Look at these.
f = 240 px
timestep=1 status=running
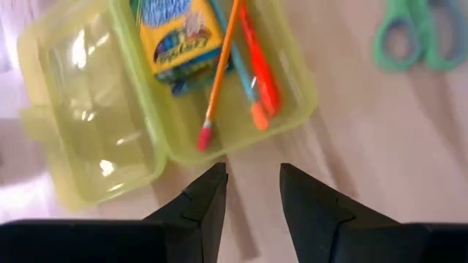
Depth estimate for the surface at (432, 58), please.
The camera is 201 mm from the surface at (432, 58).
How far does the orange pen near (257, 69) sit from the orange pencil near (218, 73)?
Best guess: 36 mm.
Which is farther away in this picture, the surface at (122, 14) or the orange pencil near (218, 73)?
The farther one is the surface at (122, 14).
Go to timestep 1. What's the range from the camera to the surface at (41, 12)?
The camera is 285 mm from the surface at (41, 12).
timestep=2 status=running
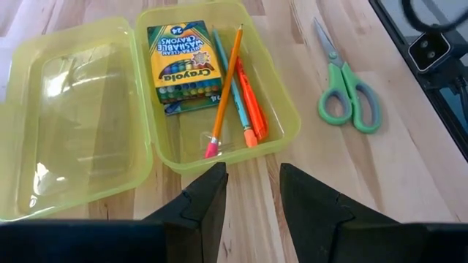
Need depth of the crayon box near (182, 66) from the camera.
Close to 261 mm.
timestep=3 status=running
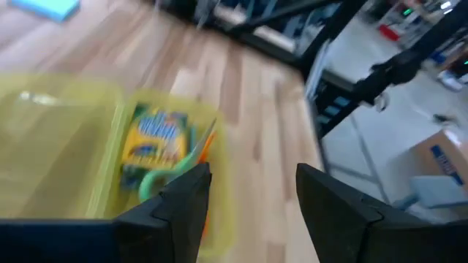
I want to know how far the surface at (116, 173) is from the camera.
Approximately 276 mm.
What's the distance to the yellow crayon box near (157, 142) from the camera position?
The depth is 298 mm.
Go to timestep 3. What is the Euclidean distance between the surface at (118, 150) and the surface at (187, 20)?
It comes to 419 mm.
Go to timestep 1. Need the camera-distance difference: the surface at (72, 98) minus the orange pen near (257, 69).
That's about 45 mm.
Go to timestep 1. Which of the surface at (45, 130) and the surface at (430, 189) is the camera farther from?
the surface at (45, 130)
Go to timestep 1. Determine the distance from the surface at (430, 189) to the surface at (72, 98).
Roughly 365 mm.
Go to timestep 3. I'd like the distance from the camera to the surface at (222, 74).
About 507 mm.
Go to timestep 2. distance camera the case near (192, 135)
About 250 mm from the camera.
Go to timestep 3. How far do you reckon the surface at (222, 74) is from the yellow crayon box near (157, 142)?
About 260 mm.
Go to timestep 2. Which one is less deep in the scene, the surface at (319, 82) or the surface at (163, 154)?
The surface at (163, 154) is in front.
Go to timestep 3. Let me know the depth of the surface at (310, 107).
Maybe 581 mm.
